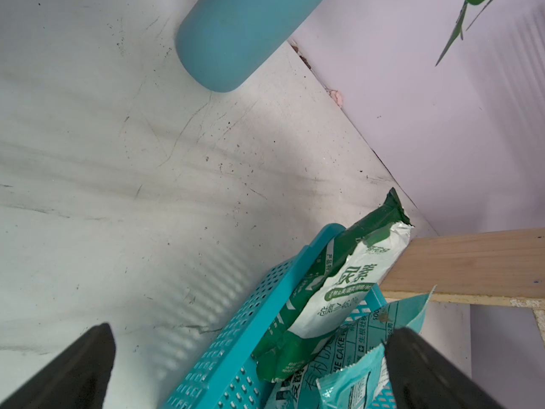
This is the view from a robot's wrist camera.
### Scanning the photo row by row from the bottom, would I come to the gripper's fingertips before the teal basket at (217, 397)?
No.

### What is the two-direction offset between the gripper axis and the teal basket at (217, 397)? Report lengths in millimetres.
Left by 24 millimetres; down by 114 millimetres.

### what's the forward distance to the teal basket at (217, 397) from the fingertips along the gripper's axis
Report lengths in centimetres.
~4.4 centimetres.

